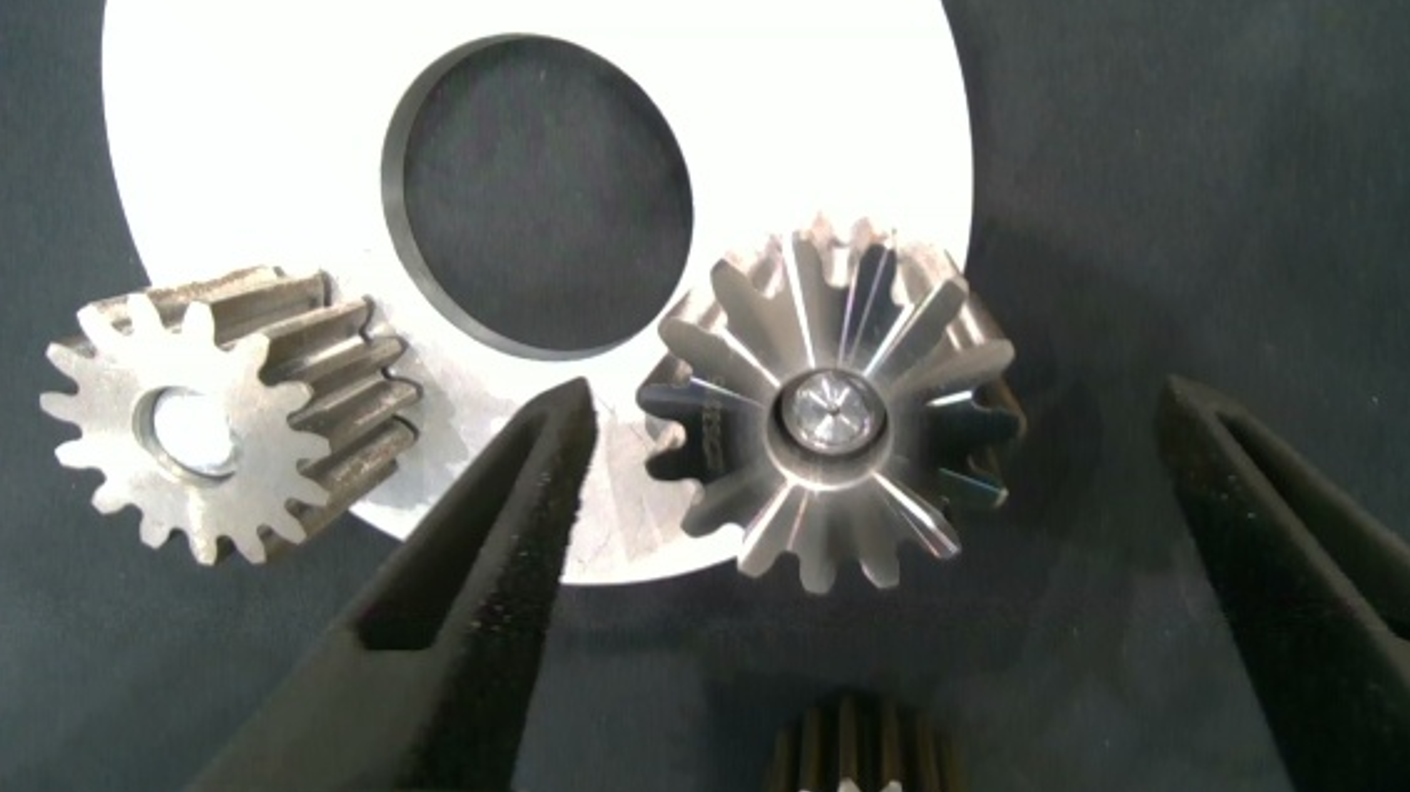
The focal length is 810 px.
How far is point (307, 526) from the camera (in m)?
0.12
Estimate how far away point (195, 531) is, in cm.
12.1
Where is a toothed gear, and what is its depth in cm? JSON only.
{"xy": [825, 384], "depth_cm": 10.7}
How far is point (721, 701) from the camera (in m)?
0.17
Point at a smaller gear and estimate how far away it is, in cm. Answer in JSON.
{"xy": [858, 750], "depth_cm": 15.8}
